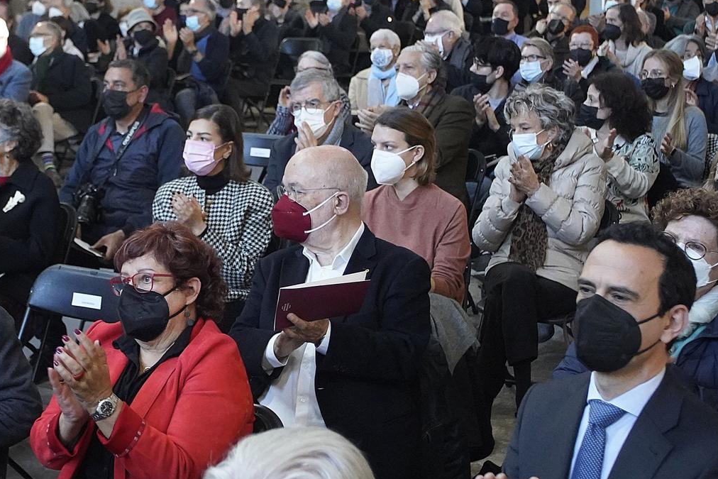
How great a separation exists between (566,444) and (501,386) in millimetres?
2452

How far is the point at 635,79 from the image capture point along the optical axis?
5735 mm

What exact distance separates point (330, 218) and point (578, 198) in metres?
1.41

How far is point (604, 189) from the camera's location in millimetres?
4636

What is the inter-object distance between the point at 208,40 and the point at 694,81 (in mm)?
4278

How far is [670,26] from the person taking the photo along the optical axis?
38.9 ft

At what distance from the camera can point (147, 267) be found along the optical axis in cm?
285

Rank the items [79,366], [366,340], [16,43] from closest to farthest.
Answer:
[79,366]
[366,340]
[16,43]

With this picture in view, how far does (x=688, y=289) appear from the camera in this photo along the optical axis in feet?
7.98

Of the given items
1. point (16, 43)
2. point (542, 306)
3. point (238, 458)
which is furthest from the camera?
point (16, 43)

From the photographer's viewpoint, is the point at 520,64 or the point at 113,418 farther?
the point at 520,64

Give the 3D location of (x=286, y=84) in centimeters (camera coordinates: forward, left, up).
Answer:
(1148, 67, 145)

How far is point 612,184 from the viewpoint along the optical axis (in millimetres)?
5138

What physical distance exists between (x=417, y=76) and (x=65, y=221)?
2.08 m

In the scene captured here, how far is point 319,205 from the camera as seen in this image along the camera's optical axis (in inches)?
136

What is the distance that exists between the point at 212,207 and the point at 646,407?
261cm

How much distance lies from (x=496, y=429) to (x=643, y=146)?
4.51ft

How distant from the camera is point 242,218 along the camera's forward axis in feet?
15.1

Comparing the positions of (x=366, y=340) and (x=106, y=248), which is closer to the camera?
(x=366, y=340)

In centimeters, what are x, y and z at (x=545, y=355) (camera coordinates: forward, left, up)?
(570, -84, -52)

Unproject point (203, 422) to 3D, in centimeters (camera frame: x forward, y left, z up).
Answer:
(267, 34, -40)

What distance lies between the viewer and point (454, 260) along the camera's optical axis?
162 inches

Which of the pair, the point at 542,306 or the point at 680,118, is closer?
the point at 542,306
